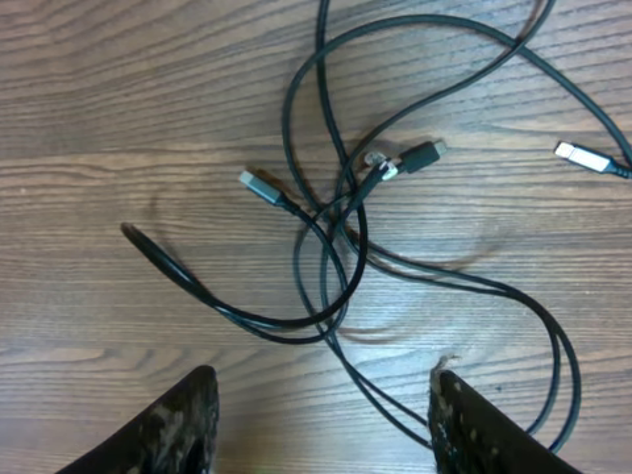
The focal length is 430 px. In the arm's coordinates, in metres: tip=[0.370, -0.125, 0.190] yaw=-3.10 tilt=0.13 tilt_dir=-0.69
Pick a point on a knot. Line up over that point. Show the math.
Knot: at (346, 198)
Where the gripper would land: (356, 185)
Gap right in the image ≈ -0.006 m
Gap up in the image ≈ -0.011 m
Image right, in the arm's axes = (cos(yaw), sin(yaw)) = (cos(-3.10), sin(-3.10)) = (-0.999, -0.042)
Image up, in the arm's axes = (-sin(yaw), cos(yaw)) = (0.042, -0.999)
Move = gap right · image right + gap up · image up = -0.006 · (-0.999, -0.042) + (-0.011) · (0.042, -0.999) = (0.006, 0.011) m
New position = tip + move = (0.370, -0.125) + (0.006, 0.011) = (0.376, -0.114) m
Length of the move = √(0.006² + 0.011²) = 0.013 m
Already lined up (within 0.02 m)? 0.013 < 0.02, so yes
